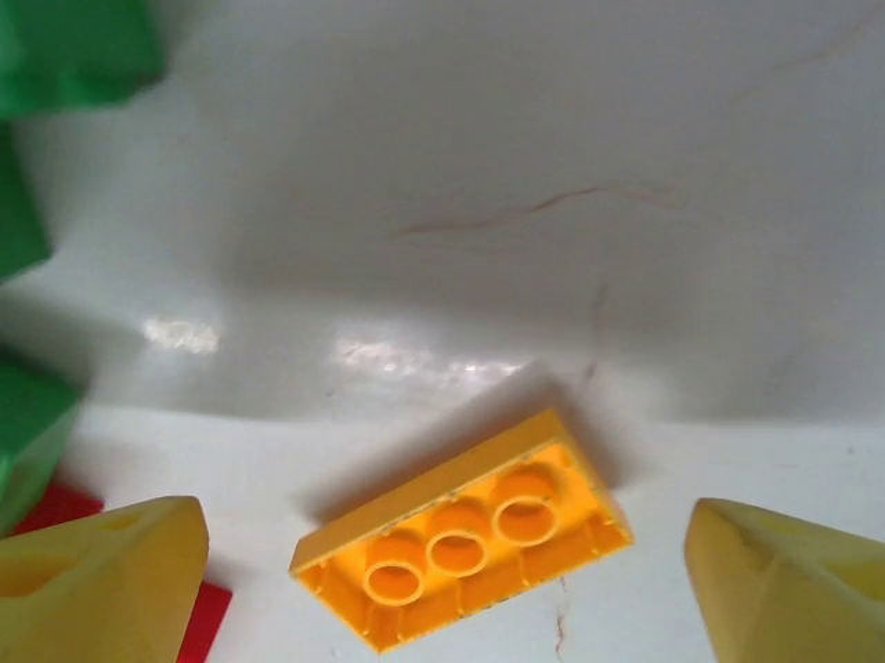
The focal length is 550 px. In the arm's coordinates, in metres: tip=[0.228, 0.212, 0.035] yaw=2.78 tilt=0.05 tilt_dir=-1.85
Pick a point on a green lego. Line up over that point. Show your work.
Green lego: at (22, 241)
Where the gripper would land: (447, 479)
Gap right in the image ≈ -0.071 m
Gap up in the image ≈ 0.046 m
Image right, in the arm's axes = (cos(yaw), sin(yaw)) = (cos(2.78), sin(2.78)) = (-0.935, 0.354)
Image up, in the arm's axes = (-sin(yaw), cos(yaw)) = (-0.354, -0.935)
Move = gap right × image right + gap up × image up = -0.071 × (-0.935, 0.354) + 0.046 × (-0.354, -0.935) = (0.050, -0.068) m
New position = tip + move = (0.228, 0.212) + (0.050, -0.068) = (0.278, 0.144) m
Distance to move = √(0.050² + (-0.068)²) = 0.084 m
Already lined up (within 0.02 m)? 0.084 ≥ 0.02, so no
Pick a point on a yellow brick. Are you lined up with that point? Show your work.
Yellow brick: at (517, 511)
Where the gripper would land: (447, 479)
Gap right in the image ≈ 0.014 m
Gap up in the image ≈ -0.010 m
Image right, in the arm's axes = (cos(yaw), sin(yaw)) = (cos(2.78), sin(2.78)) = (-0.935, 0.354)
Image up, in the arm's axes = (-sin(yaw), cos(yaw)) = (-0.354, -0.935)
Move = gap right × image right + gap up × image up = 0.014 × (-0.935, 0.354) + (-0.010) × (-0.354, -0.935) = (-0.010, 0.014) m
New position = tip + move = (0.228, 0.212) + (-0.010, 0.014) = (0.218, 0.226) m
Distance to move = √((-0.010)² + 0.014²) = 0.017 m
Lined up (within 0.02 m)? 0.017 < 0.02, so yes
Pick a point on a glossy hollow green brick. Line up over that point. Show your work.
Glossy hollow green brick: at (38, 404)
Where the gripper would land: (447, 479)
Gap right in the image ≈ -0.077 m
Gap up in the image ≈ 0.016 m
Image right, in the arm's axes = (cos(yaw), sin(yaw)) = (cos(2.78), sin(2.78)) = (-0.935, 0.354)
Image up, in the arm's axes = (-sin(yaw), cos(yaw)) = (-0.354, -0.935)
Move = gap right × image right + gap up × image up = -0.077 × (-0.935, 0.354) + 0.016 × (-0.354, -0.935) = (0.066, -0.042) m
New position = tip + move = (0.228, 0.212) + (0.066, -0.042) = (0.294, 0.170) m
Distance to move = √(0.066² + (-0.042)²) = 0.078 m
Already lined up (within 0.02 m)? 0.078 ≥ 0.02, so no
